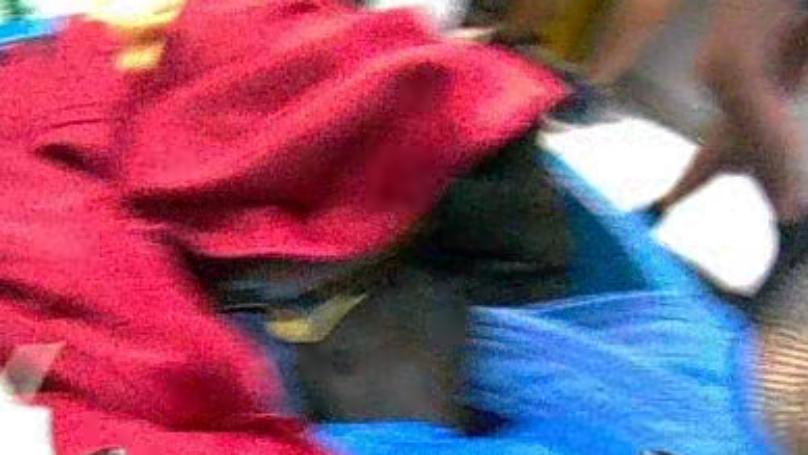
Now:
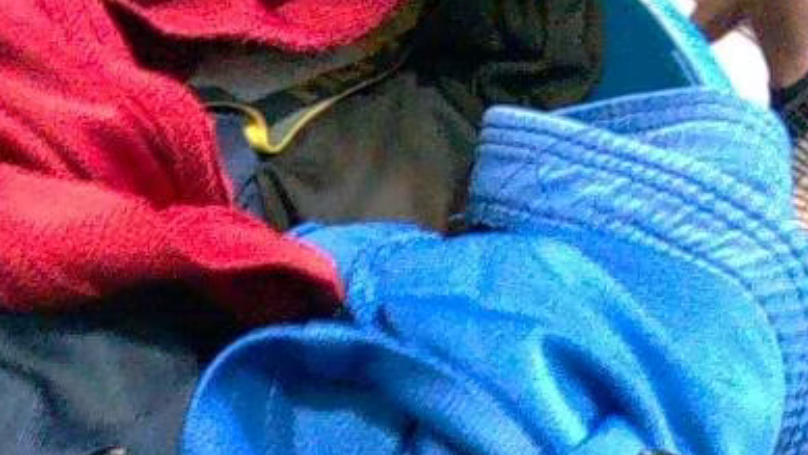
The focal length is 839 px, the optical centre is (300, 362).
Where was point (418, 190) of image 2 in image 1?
[433, 367]
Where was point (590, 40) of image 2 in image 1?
[569, 244]
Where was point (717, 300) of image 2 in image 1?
out of view
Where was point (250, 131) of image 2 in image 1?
[282, 326]
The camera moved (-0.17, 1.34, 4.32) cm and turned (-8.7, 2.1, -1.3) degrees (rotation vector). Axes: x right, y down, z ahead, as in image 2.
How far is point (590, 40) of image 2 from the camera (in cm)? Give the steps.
Same point in image 1: (569, 244)
Lens distortion: small
With the camera's turn undone = (569, 244) rotated by (8.7, -2.1, 1.3) degrees = (548, 118)
Shift in y = 118 - 40 = 78 px
Pixels from centre = 118 - 362 = -244 px
Depth = (focal length * move down - pixels from centre * move ahead) / shift = (839 * 1.34 - (-244) * 4.32) / 78 = (1124.26 - (-1054.08)) / 78 = 2178.34 / 78 = 27.9 cm
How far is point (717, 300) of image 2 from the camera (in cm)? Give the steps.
Same point in image 1: out of view, so can't triangulate
Depth: about 16.8 cm
